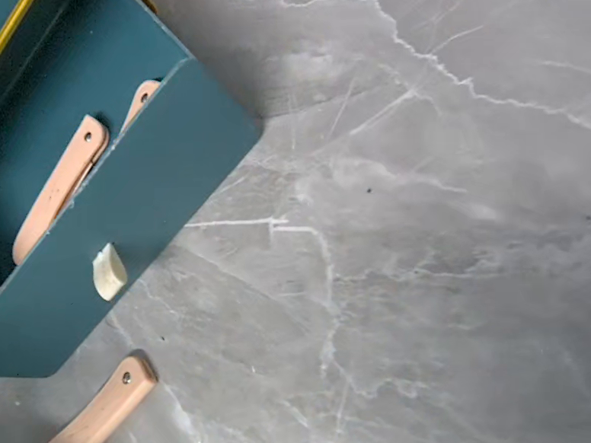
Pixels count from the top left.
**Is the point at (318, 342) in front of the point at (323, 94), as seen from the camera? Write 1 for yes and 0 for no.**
1

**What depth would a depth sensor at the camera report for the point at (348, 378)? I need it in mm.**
Approx. 212 mm.

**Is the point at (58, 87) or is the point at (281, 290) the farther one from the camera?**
The point at (58, 87).

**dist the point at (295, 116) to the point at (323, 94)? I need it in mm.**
Approx. 15 mm.

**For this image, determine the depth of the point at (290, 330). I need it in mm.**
Approx. 227 mm.

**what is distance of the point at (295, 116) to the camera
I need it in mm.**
Approx. 261 mm.

